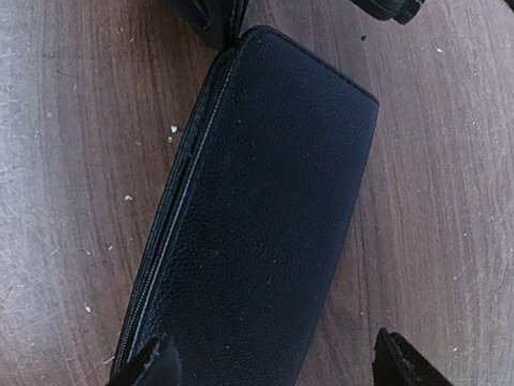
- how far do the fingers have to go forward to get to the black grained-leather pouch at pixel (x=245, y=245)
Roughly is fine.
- 0.08 metres.
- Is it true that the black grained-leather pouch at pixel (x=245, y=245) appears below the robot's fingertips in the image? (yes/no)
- No.
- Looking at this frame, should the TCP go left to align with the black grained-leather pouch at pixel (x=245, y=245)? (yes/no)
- Yes.
